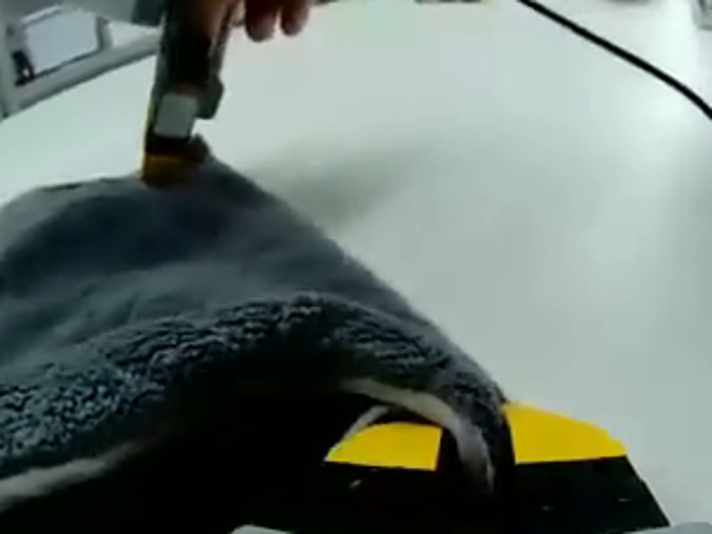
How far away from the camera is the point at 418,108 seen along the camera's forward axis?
394mm

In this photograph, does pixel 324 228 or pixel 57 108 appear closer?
pixel 324 228

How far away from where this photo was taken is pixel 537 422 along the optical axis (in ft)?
0.326

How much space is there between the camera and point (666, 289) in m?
0.170

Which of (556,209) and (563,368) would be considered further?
(556,209)

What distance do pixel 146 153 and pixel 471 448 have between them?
23.5cm

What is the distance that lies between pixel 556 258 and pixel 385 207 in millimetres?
99

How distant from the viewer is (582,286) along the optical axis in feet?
0.606

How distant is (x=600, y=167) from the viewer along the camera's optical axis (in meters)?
0.261

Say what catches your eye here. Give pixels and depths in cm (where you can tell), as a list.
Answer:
- white desk [507,169]: 27.9 cm
- black cable [706,108]
- grey towel [155,336]

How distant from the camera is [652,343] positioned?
152 millimetres

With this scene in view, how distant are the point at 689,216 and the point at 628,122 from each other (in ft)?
0.439

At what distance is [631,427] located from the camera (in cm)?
12.8

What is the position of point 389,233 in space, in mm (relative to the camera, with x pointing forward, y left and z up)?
(245, -17, 17)

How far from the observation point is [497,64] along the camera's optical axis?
48.5cm

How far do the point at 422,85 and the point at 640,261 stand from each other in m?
0.317

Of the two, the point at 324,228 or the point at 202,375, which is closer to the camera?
the point at 202,375

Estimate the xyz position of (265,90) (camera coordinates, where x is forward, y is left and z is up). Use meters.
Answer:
(0.529, 0.107, 0.192)
